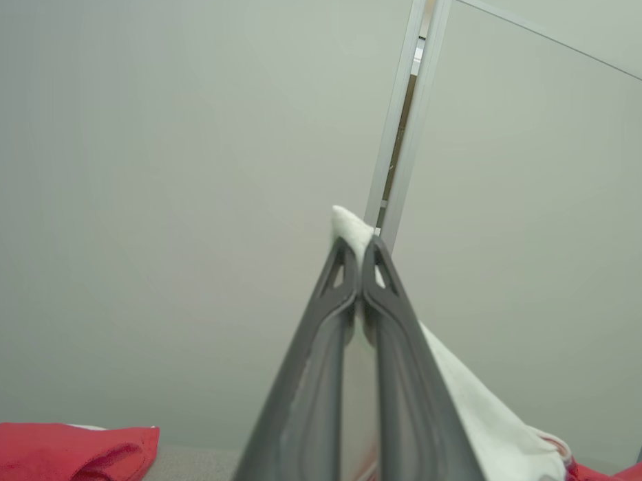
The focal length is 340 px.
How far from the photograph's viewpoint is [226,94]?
0.646 m

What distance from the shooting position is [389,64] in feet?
2.196

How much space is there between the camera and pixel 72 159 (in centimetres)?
63.6

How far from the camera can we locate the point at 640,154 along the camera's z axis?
0.773 metres

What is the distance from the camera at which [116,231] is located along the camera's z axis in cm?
66.6

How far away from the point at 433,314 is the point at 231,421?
0.510 meters

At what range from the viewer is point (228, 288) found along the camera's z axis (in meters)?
0.709

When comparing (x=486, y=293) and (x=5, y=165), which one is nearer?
(x=5, y=165)

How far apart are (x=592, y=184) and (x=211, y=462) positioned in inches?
38.17

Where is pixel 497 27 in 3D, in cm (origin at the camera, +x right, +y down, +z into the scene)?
(38.7, -47.2, 68.1)

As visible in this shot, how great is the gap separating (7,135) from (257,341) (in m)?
0.604

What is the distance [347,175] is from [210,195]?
277 mm

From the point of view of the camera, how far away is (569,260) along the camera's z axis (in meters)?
0.796

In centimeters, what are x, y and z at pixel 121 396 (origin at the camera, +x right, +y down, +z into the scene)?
(-40.9, 32.1, 72.0)

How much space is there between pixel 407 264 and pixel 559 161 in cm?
44.9

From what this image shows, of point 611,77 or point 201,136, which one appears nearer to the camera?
point 201,136

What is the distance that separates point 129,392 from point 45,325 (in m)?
0.209

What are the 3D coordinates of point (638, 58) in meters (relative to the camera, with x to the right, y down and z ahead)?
(0.793, -0.456, 0.730)

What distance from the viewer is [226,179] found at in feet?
2.205

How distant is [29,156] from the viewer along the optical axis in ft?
2.055
